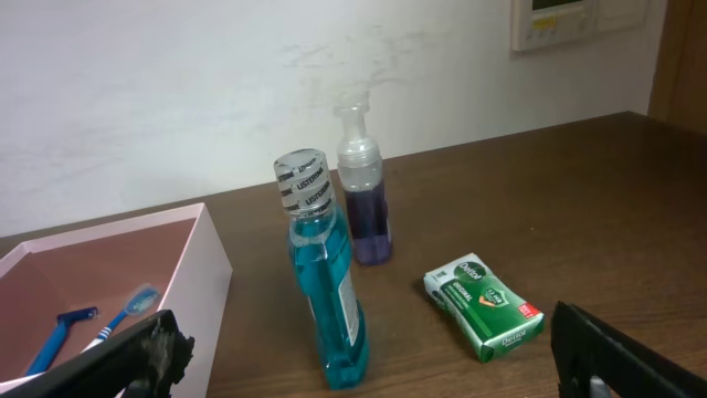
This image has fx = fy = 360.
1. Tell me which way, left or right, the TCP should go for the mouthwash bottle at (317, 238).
Left
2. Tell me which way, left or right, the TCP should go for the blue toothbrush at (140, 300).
Left
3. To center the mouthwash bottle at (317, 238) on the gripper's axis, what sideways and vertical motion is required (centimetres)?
Left 2.0 centimetres / down 3.9 centimetres
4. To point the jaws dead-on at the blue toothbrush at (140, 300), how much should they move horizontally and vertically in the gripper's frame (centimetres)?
Left 23.1 centimetres / down 19.3 centimetres
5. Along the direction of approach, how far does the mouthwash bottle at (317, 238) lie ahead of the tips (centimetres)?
Around 11.2 centimetres
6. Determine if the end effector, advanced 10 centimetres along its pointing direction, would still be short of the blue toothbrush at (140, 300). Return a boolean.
True
